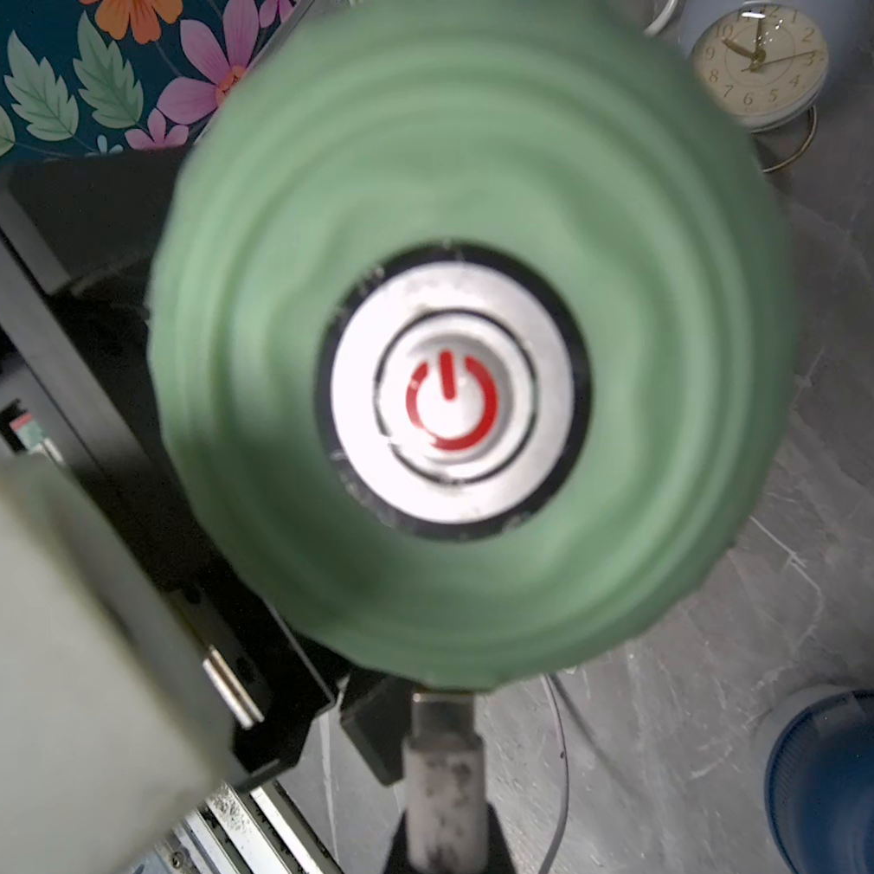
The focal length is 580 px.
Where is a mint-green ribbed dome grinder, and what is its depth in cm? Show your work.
Pixel: (477, 232)
Opposite edges: (151, 343), (793, 343)
Span in pixels = 793 − 151 = 642 px
True span ≈ 7.5 cm
Distance from the camera = focal length × true span / span in pixels = 580 × 7.5 / 642 = 6.8 cm
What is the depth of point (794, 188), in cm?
35.0
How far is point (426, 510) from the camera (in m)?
0.069
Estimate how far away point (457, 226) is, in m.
0.062
